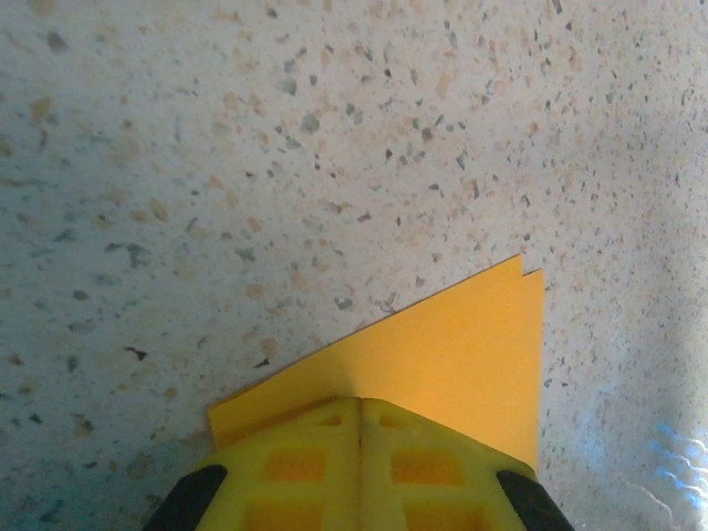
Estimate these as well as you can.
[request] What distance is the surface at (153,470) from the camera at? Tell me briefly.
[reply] It's roughly 70 millimeters from the lens.
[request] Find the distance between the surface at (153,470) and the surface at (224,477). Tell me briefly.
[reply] Straight line: 17 millimeters.
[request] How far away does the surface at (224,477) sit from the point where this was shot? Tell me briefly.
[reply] Around 61 millimeters.
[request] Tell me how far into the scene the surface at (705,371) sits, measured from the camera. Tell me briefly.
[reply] 258 millimeters from the camera.
